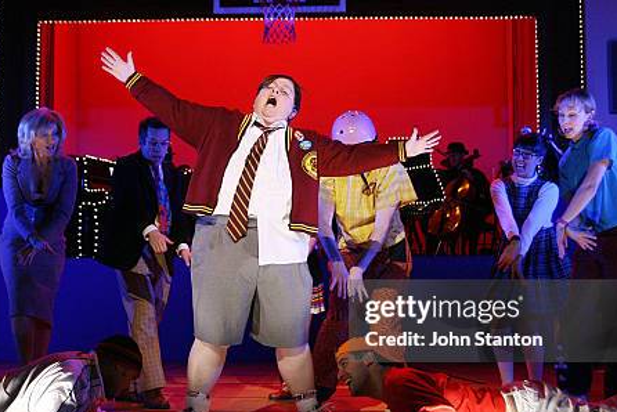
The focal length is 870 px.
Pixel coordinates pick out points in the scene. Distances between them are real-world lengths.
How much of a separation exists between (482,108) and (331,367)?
8082 millimetres

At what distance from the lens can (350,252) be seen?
441 cm

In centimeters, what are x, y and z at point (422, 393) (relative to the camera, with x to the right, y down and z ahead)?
(45, 74, 340)

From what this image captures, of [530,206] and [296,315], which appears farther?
[530,206]

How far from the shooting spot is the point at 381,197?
440cm

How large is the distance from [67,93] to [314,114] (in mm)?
3378

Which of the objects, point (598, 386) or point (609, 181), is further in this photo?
point (598, 386)

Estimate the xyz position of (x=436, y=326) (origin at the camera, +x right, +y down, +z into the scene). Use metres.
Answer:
(1.06, 1.01, 7.22)

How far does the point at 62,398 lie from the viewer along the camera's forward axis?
324cm

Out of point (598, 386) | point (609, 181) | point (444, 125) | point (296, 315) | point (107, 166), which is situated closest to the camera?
point (296, 315)

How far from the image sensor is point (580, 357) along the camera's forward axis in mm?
4659

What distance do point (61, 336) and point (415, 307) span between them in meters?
3.14

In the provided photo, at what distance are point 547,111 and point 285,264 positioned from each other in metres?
5.03

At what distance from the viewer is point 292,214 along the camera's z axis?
11.9 feet

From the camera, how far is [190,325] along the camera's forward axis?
25.0 ft

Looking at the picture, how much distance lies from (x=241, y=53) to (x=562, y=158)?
318 inches

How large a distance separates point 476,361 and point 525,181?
10.6 ft

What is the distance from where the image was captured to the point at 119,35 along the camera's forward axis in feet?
39.3

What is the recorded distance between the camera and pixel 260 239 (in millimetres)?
3596

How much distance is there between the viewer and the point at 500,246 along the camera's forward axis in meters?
4.57

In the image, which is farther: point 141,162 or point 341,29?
point 341,29

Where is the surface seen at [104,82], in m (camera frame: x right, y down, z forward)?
(-2.85, -1.73, 12.04)

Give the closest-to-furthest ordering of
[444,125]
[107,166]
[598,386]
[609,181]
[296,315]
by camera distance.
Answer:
[296,315]
[609,181]
[598,386]
[107,166]
[444,125]
